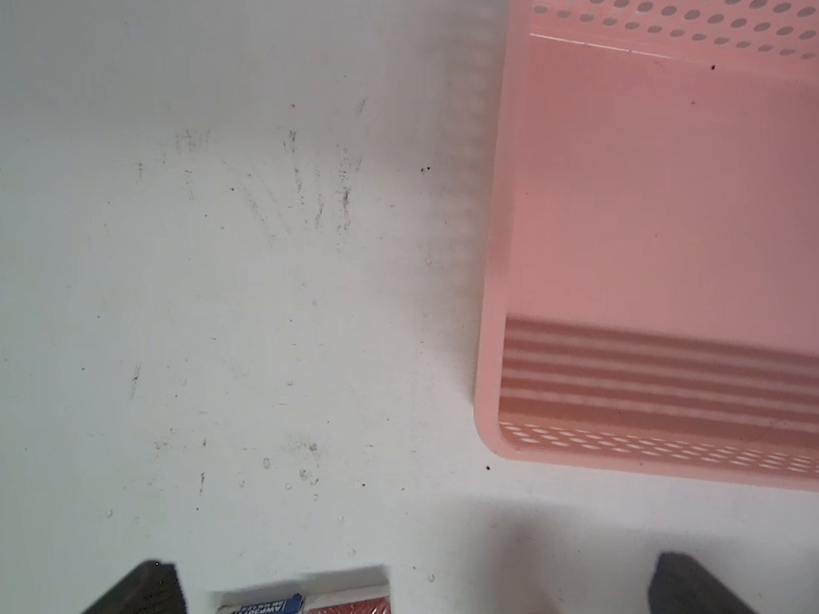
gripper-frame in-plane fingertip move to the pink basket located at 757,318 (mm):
right 215, down 66
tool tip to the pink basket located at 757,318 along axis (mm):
215
